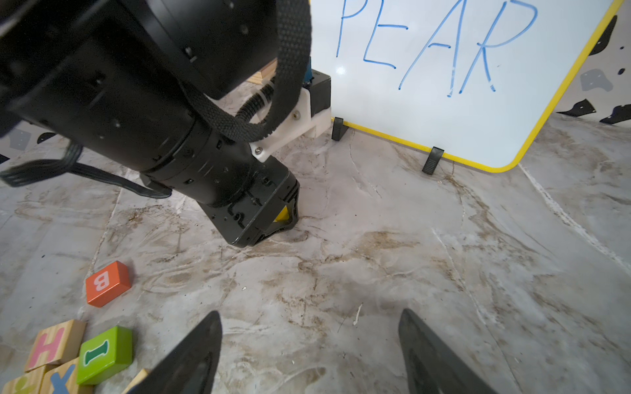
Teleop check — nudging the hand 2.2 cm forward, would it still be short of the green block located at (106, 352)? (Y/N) Y.
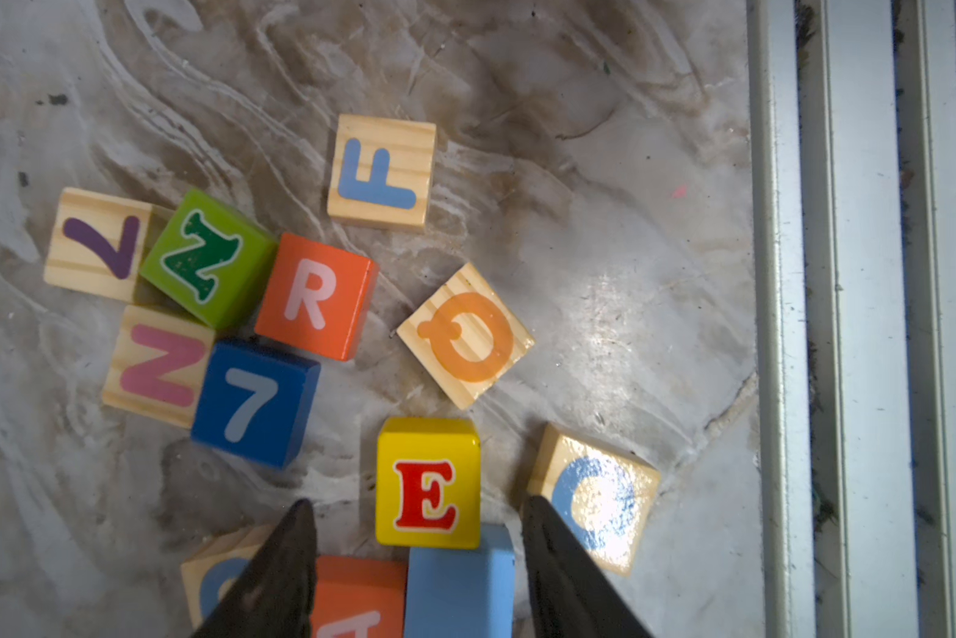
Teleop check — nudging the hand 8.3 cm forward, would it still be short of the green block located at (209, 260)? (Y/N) N.
